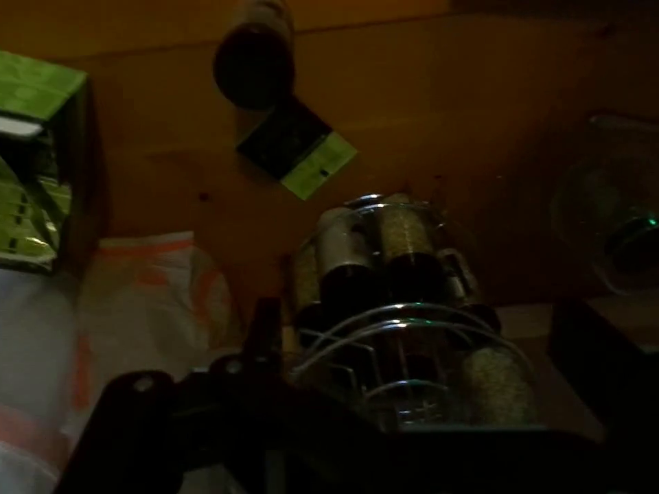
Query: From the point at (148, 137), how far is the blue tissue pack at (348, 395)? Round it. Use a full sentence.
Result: The camera can't see the blue tissue pack from here.
Query: How far does the point at (343, 223) lie from the point of view of this shot? Round it. Use a full sentence.
Result: The photo places the point at (343, 223) at a depth of 42 cm.
Query: In terms of depth, which comes first from the camera: the point at (484, 180) or the spice bottle at (256, 65)? Use a full sentence.
Result: In the comparison between the point at (484, 180) and the spice bottle at (256, 65), the closer to the camera is the spice bottle at (256, 65).
Query: depth of the point at (180, 71)
Round it. Use a full sentence.
Result: Looking through the camera, the point at (180, 71) is about 37 cm away.
